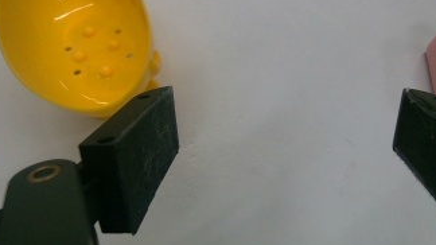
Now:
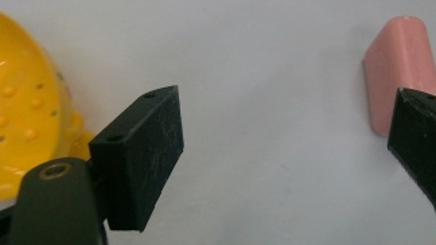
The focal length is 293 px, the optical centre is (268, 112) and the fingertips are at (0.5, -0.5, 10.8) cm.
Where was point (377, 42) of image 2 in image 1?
out of view
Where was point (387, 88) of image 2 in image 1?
out of view
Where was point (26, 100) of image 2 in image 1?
[104, 41]
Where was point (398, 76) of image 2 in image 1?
out of view
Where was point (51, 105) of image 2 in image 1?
[128, 48]
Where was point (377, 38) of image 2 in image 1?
out of view
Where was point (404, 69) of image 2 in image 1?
out of view
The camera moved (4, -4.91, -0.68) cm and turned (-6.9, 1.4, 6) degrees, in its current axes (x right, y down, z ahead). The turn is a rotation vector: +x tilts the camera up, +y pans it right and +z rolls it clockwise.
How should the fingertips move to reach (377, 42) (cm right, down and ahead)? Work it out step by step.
Same point in image 1: out of view, so can't triangulate
Depth by eye ≈ 22.4 cm
Right of the camera = (x - centre x) × depth / focal length = (377 - 268) × 22.4 / 293 = 8.3 cm
Down from the camera = (y - centre y) × depth / focal length = (42 - 112) × 22.4 / 293 = -5.4 cm
From the fingertips = (right, down, depth) - fingertips = (8.3, -5.4, 22.4) - (0.5, -0.5, 10.8) = (7.8, -4.9, 11.6) cm
Between the fingers? no
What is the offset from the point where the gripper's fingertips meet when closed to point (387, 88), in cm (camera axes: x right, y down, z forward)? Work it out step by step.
Same point in image 1: out of view, so can't triangulate
Depth by eye ≈ 20.5 cm
Right of the camera = (x - centre x) × depth / focal length = (387 - 268) × 20.5 / 293 = 8.3 cm
Down from the camera = (y - centre y) × depth / focal length = (88 - 112) × 20.5 / 293 = -1.7 cm
From the fingertips = (right, down, depth) - fingertips = (8.3, -1.7, 20.5) - (0.5, -0.5, 10.8) = (7.8, -1.2, 9.7) cm
Between the fingers? no
